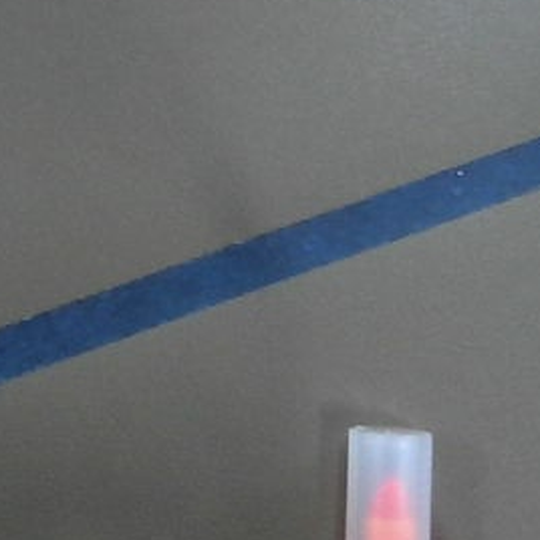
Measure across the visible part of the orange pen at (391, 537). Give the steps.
Actual size: about 1.5 cm
Endpoints: (347, 536), (427, 538)
Size in the image = sqrt((427 - 347)^2 + (538 - 536)^2) = 80 px
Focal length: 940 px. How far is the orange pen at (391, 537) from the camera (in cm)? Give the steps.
Depth = focal length * actual size / size in the image = 940 * 1.5 / 80 = 17.6 cm
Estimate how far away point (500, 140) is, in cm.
19.4
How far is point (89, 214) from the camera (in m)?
0.187
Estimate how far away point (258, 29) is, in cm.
19.5
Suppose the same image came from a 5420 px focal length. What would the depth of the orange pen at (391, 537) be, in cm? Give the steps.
Depth = focal length * actual size / size in the image = 5420 * 1.5 / 80 = 101.6 cm
